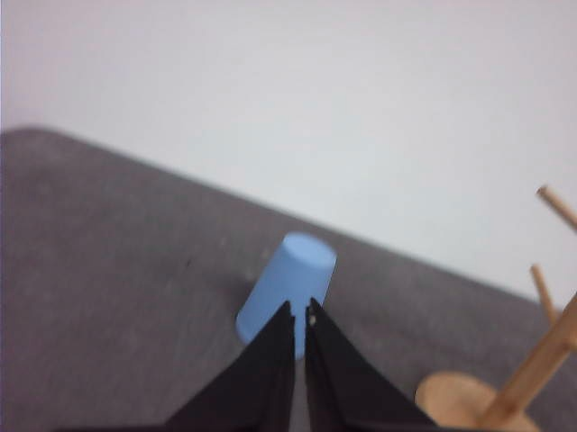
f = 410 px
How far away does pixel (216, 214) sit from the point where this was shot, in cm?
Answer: roughly 67.9 centimetres
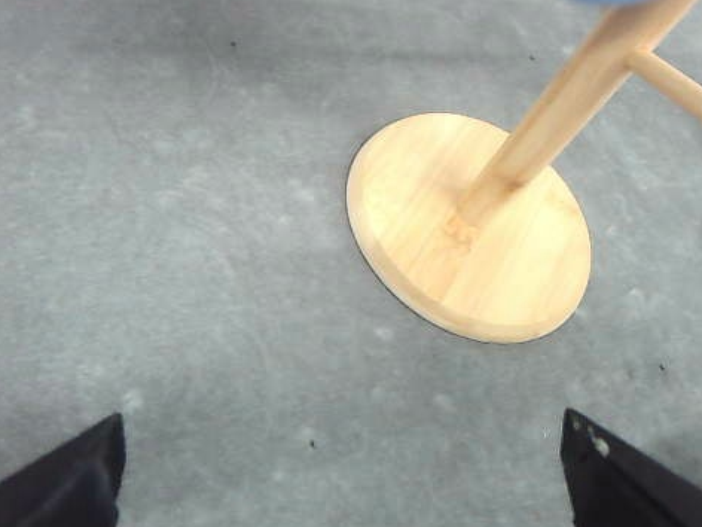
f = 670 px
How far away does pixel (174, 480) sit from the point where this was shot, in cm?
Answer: roughly 27.6 centimetres
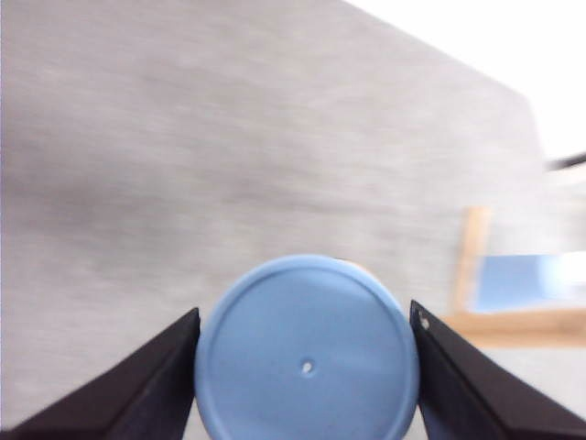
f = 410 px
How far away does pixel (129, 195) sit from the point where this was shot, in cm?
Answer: roughly 31.9 centimetres
